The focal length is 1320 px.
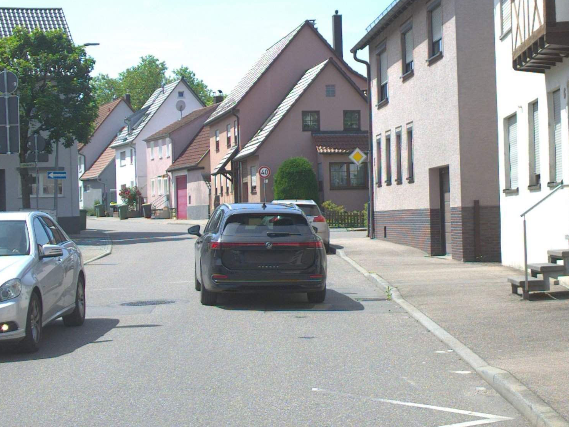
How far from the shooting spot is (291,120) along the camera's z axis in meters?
65.3

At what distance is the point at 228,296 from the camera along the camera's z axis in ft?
60.4

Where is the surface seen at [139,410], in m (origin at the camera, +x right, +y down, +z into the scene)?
(-1.05, 1.41, 9.51)

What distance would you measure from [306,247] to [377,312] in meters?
1.29

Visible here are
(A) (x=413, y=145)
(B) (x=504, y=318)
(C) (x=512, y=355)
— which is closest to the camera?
(C) (x=512, y=355)

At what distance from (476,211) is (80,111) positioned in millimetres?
25323

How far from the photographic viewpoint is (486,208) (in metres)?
29.0

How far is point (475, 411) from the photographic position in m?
9.50

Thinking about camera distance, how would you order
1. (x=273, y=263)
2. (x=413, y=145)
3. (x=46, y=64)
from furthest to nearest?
(x=46, y=64) → (x=413, y=145) → (x=273, y=263)

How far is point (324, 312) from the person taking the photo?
17.7 meters

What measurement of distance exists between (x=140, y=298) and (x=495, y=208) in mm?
10772

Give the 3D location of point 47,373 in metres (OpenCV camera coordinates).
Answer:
(-2.16, 1.46, 12.03)

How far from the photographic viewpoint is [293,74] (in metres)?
70.7

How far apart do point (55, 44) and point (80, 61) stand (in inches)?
56.3

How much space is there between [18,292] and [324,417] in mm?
5216

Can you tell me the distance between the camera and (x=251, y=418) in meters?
9.20

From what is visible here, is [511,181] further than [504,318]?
Yes

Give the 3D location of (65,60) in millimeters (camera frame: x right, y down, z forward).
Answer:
(-8396, -5838, 50428)

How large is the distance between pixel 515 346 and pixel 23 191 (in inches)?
1718

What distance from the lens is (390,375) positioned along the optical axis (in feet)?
37.6

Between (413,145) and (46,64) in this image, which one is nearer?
(413,145)

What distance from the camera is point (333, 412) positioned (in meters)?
9.41

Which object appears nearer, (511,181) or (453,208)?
(511,181)
